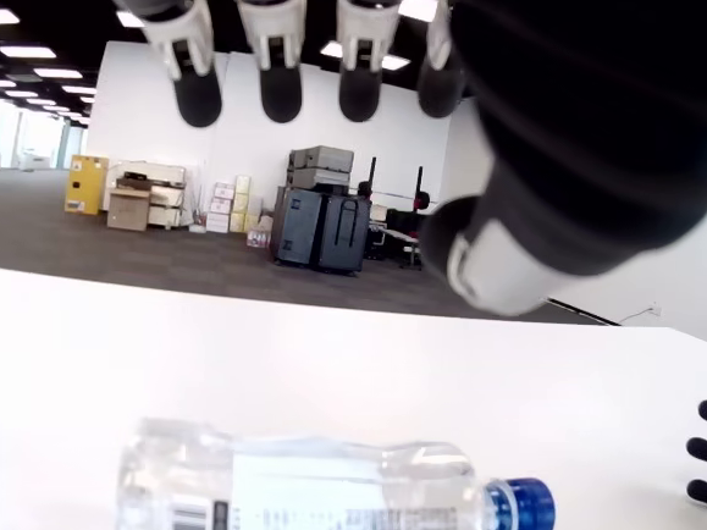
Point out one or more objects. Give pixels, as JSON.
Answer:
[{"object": "water bottle", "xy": [320, 497]}]

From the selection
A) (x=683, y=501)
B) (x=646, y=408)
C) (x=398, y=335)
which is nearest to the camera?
(x=683, y=501)

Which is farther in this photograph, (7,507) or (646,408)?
(646,408)

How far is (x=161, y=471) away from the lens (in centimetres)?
11.4

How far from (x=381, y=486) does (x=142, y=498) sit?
0.207 feet

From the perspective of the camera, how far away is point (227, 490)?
0.377 ft

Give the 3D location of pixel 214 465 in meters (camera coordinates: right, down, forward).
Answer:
(-0.036, 0.052, 0.121)

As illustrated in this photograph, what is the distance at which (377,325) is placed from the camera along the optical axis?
53.1 centimetres

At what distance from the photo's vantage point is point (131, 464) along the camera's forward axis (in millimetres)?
114

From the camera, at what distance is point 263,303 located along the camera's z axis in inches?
21.21

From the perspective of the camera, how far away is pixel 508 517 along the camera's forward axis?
14.7 cm

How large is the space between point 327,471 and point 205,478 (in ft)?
0.11

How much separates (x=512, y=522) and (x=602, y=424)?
0.23 m

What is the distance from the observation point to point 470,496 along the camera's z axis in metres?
0.13

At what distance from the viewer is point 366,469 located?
13.3 cm

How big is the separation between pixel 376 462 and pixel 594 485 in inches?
6.84

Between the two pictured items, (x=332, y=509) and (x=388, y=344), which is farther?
(x=388, y=344)

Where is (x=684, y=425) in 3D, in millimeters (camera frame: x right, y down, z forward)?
(277, 133, 330)
